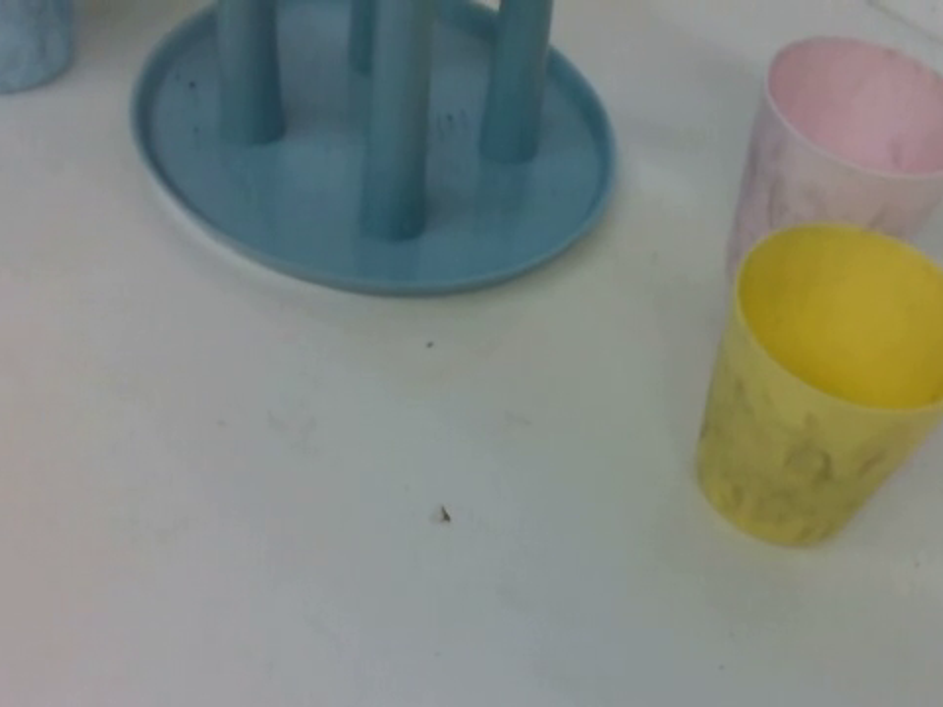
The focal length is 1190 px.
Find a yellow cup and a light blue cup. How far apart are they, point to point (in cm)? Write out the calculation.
Yellow cup: pixel (853, 338), depth ≈ 39.7 cm
Light blue cup: pixel (28, 34), depth ≈ 44.6 cm
Offset across the image ≈ 32.0 cm
Depth offset = 44.6 - 39.7 = 4.9 cm
Total distance = √(offset across the image² + depth offset²) = √(32.0² + 4.9²) = 32.4 cm
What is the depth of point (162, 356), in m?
0.399
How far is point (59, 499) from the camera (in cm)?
35.9
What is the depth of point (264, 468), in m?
0.380
